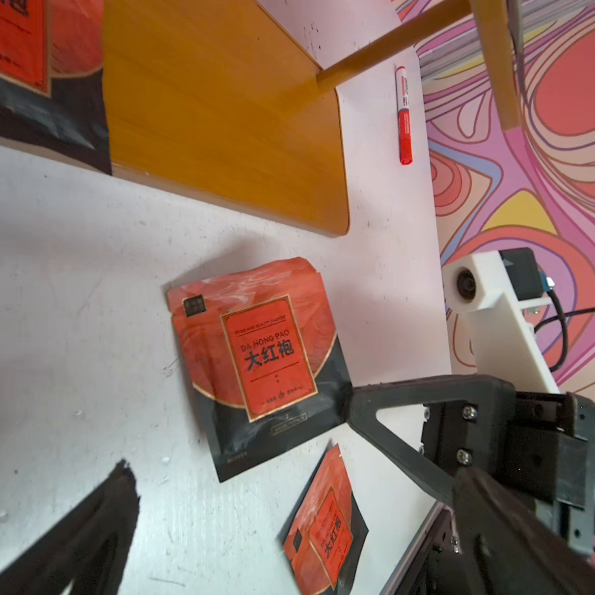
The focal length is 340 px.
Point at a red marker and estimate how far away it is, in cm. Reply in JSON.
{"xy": [400, 72], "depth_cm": 50.6}
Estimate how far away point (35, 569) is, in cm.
6.1
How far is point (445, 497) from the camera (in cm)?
17.7
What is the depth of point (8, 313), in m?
0.11
